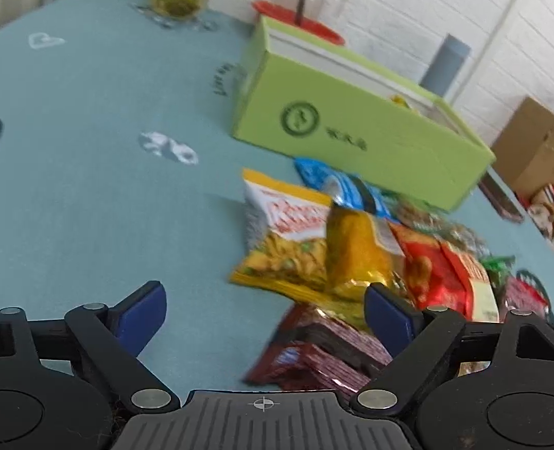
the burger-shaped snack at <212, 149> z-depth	No burger-shaped snack visible.
measured distance the spot at <489, 305> to the spot at <154, 146>	29 cm.
pixel of the green box	<363, 132>
tabletop pixel	<64, 163>
dark red packet position in the image	<322, 353>
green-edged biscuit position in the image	No green-edged biscuit in view.
proximity winner the spot at <309, 90> vs the spot at <198, 375>	The spot at <198, 375>.
